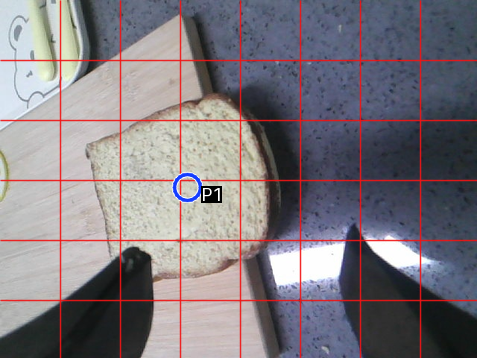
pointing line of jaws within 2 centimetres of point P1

No.

